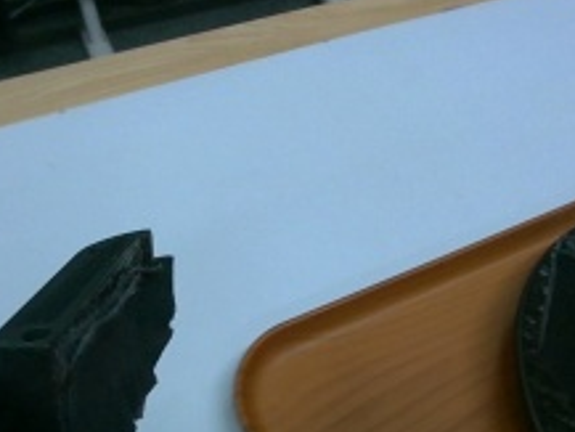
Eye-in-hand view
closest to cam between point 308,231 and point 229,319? Point 229,319, I think.
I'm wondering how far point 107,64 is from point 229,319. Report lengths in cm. Approximately 28.9 centimeters.
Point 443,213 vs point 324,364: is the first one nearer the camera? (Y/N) N
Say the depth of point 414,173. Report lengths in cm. 33.5 centimeters from the camera.
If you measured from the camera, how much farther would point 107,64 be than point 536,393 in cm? By about 26.1 centimeters.
